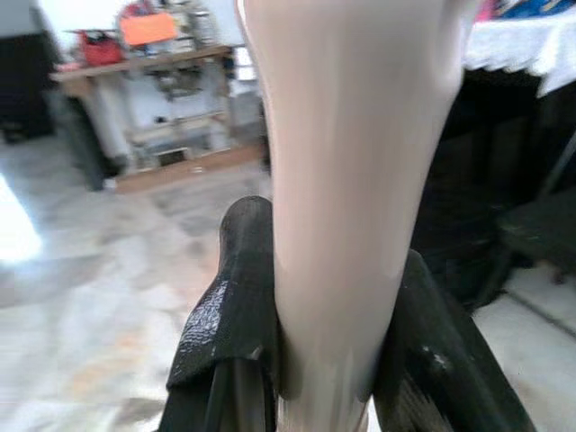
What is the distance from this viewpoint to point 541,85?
0.90 meters

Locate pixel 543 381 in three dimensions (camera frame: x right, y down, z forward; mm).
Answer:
(608, 408, 880)

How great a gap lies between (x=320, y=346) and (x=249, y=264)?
0.02 metres

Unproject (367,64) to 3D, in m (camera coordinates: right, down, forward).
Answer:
(0.010, -0.020, 0.048)

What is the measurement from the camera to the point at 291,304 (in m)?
0.06

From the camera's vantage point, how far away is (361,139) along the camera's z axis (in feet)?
0.17

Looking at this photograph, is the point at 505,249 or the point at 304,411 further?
the point at 505,249

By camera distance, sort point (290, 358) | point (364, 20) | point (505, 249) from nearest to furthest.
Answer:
point (364, 20) → point (290, 358) → point (505, 249)

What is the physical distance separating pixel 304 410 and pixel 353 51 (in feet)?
0.22

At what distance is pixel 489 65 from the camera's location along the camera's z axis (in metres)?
1.01

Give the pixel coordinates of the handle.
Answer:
[341,180]

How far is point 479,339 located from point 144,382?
114.3 cm

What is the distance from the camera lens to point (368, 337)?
0.06 m

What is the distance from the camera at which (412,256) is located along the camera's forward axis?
2.93 inches

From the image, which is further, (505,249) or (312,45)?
(505,249)

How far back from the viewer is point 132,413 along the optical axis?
934 mm

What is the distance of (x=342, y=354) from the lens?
6.2 cm
